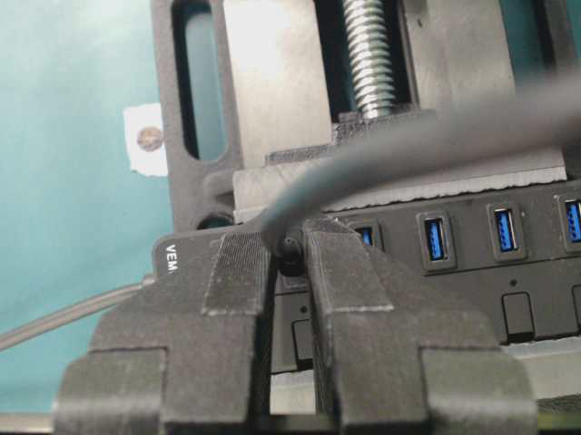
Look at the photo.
Prompt: How far are the fixed hub at (472, 263) and the spot at (355, 31) from each other? Reply in plain English.
Response: The actual distance between the fixed hub at (472, 263) and the spot at (355, 31) is close to 8.5 centimetres.

Prompt: How far are the spot at (448, 223) and the spot at (263, 169) from each other? Reply in plain English.
Response: The actual distance between the spot at (448, 223) and the spot at (263, 169) is close to 5.8 centimetres.

Prompt: How far are the spot at (115, 113) and the spot at (24, 211) from each other? Reply in plain English.
Response: The actual distance between the spot at (115, 113) and the spot at (24, 211) is close to 5.5 centimetres.

Prompt: How far are the spot at (458, 284) and the spot at (452, 202) from each other? Reply in plain English.
Response: The actual distance between the spot at (458, 284) and the spot at (452, 202) is close to 2.5 centimetres.

Prompt: Tell me the distance from the camera to the spot at (452, 202). Reply in plain English.
Response: Seen from the camera, the spot at (452, 202) lies at a depth of 17.8 centimetres.

Prompt: From the camera's point of view, is the fixed hub at (472, 263) more than 8 centimetres away? Yes or no?
Response: yes

Prompt: From this vantage point, how far off is the spot at (458, 284)? Reply in plain English.
Response: The distance from the camera to the spot at (458, 284) is 17.5 centimetres.

Prompt: Which one's further back, the spot at (24, 211) or the spot at (355, 31)? Reply in plain English.
Response: For the spot at (24, 211) versus the spot at (355, 31), the deeper object is the spot at (24, 211).

